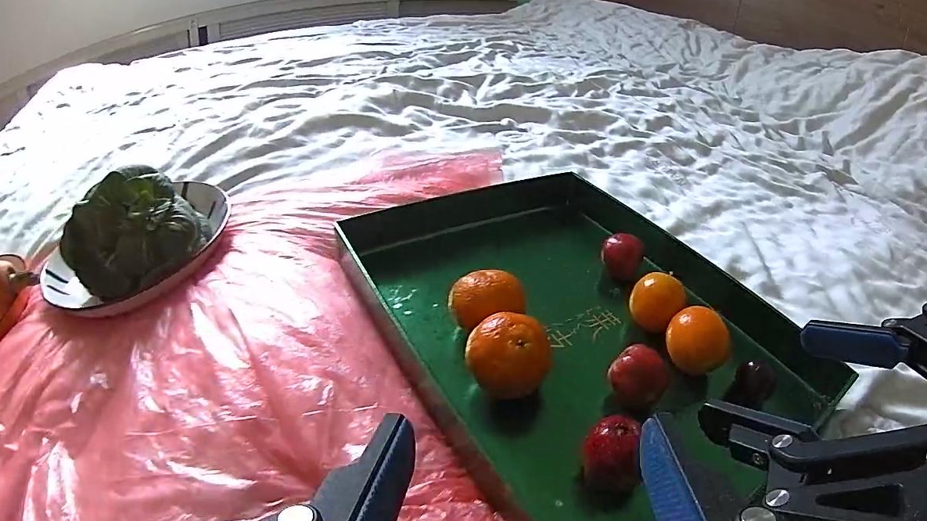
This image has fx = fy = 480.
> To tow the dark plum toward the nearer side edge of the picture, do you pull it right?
yes
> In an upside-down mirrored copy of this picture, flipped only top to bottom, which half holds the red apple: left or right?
right
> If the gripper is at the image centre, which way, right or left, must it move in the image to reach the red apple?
right
